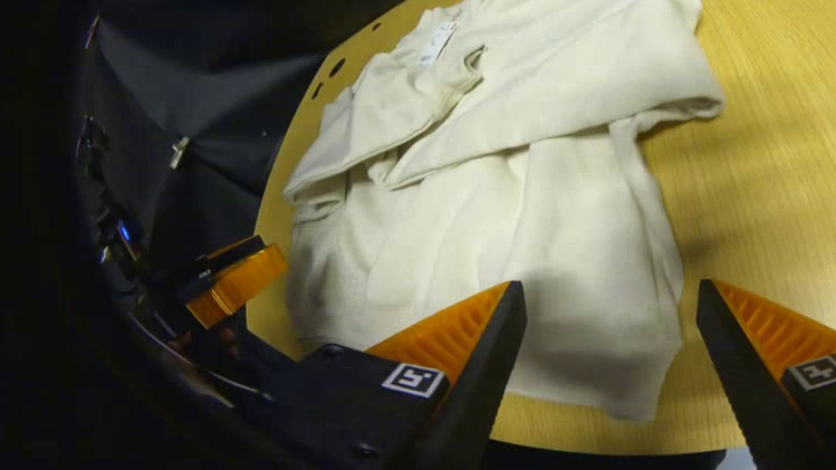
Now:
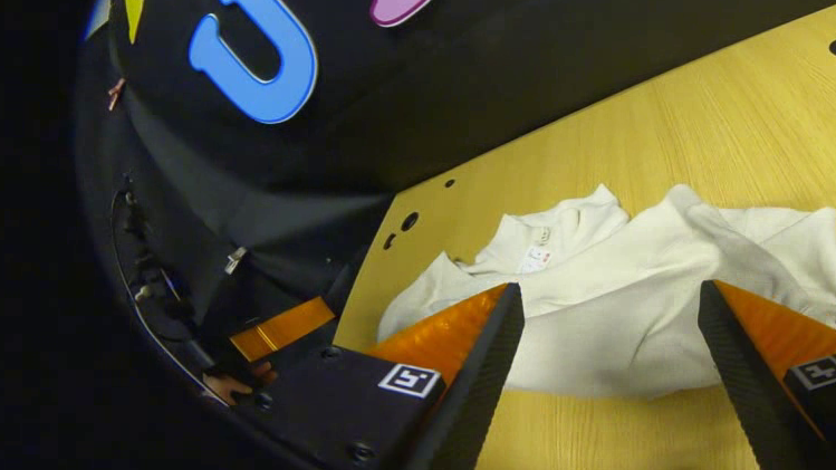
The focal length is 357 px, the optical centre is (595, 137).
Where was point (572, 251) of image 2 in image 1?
[474, 18]
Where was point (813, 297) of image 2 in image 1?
out of view
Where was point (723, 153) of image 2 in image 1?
out of view
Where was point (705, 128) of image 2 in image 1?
out of view
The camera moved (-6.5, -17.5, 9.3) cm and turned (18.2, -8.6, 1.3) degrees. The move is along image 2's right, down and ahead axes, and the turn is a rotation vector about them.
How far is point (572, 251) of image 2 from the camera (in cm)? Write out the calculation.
Match in image 1: (474, 18)
Lens distortion: too large to triangulate
Depth ≈ 38.4 cm
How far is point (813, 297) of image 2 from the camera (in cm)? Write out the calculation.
Match in image 1: out of view, so can't triangulate
Depth ≈ 20.1 cm
